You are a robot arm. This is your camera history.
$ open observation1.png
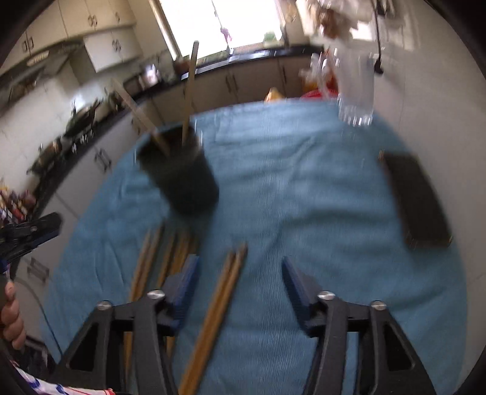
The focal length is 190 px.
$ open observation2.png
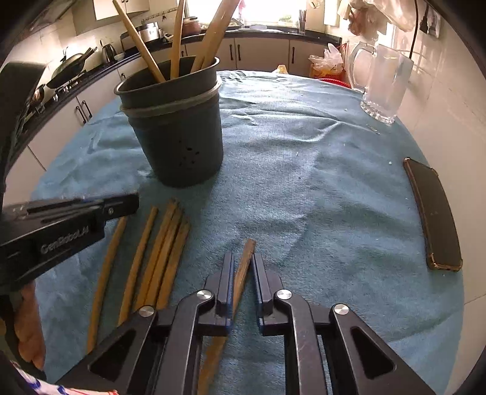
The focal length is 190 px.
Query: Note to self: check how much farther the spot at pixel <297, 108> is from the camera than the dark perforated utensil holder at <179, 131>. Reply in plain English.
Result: 127 mm.
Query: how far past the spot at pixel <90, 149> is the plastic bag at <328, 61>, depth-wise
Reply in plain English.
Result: Depth difference is 487 mm.
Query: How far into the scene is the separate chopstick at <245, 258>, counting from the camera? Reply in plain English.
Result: That's 131 mm.
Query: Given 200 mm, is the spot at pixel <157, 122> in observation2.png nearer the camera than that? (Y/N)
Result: Y.
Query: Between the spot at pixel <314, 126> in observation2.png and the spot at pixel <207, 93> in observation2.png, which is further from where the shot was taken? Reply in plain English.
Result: The spot at pixel <314, 126> in observation2.png.
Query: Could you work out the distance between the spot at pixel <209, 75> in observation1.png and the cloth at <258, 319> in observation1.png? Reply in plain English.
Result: Around 1513 mm.
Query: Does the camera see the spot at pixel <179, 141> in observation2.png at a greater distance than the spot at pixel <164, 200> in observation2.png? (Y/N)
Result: N.
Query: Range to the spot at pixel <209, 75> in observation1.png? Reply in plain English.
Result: The depth is 1131 mm.
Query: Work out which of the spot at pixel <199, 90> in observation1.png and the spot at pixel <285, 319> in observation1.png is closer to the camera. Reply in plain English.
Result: The closer one is the spot at pixel <285, 319> in observation1.png.
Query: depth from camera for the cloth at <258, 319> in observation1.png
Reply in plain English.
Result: 147 mm from the camera.
